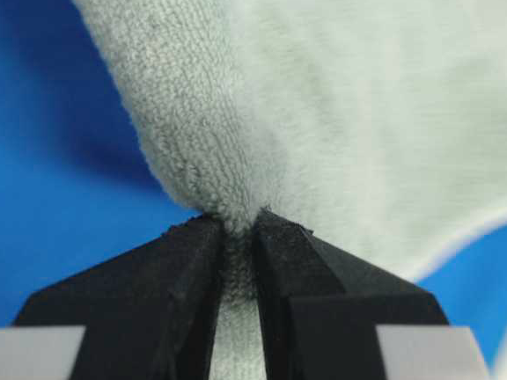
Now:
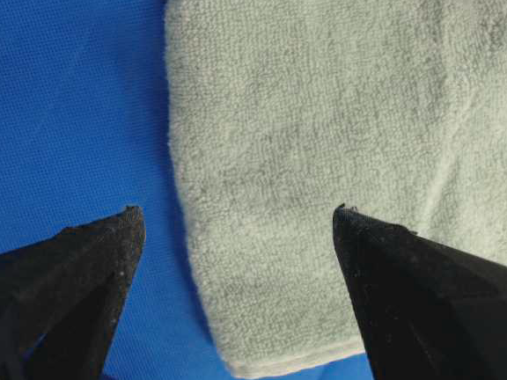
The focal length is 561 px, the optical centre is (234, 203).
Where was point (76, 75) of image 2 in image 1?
out of view
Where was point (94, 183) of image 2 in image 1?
out of view
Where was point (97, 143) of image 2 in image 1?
out of view
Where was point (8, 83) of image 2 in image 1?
out of view
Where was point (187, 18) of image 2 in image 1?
out of view
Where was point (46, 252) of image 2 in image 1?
on the gripper
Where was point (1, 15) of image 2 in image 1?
out of view
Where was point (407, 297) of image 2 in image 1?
on the gripper
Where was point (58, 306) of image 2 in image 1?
on the gripper
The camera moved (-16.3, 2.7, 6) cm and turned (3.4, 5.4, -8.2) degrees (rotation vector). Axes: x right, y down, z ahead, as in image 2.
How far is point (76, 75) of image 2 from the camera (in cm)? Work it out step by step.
Same point in image 1: out of view, so can't triangulate
Depth ≈ 24.0 cm
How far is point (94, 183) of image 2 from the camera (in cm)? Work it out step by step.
Same point in image 1: out of view, so can't triangulate
Depth ≈ 24.9 cm
